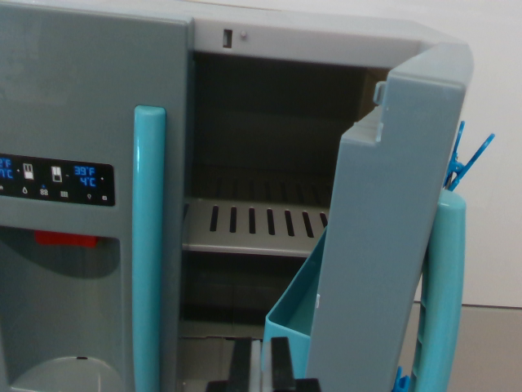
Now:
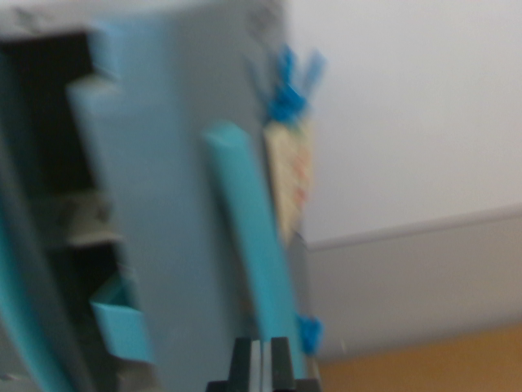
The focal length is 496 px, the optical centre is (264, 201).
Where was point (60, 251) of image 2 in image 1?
[186, 248]
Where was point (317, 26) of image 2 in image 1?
hidden
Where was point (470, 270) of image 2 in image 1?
[511, 341]
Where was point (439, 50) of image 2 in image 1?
out of view
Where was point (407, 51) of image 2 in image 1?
[510, 121]
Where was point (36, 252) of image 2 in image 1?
[178, 247]
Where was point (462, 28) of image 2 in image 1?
out of view
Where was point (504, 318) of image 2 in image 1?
out of view
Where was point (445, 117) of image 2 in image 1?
out of view
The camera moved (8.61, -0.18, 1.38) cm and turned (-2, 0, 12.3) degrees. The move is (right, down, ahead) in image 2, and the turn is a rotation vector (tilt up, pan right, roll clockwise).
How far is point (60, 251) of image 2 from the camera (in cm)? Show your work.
In image 1: (186, 248)
Lens distortion: small
Corrected for the turn = (186, 248) rotated by (2, 0, -12.3) degrees = (196, 246)
Shift in x = 196 - 60 = 136 px
Pixels from centre = 196 - 264 = -68 px
Depth = (focal length · move right - pixels from centre · move ahead) / shift = (496 · 8.61 - (-68) · 1.38) / 136 = (4270.56 - (-93.84)) / 136 = 4364.4 / 136 = 32.1 cm
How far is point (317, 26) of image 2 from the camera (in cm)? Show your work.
In image 1: hidden, so can't triangulate
Depth ≈ 48.3 cm
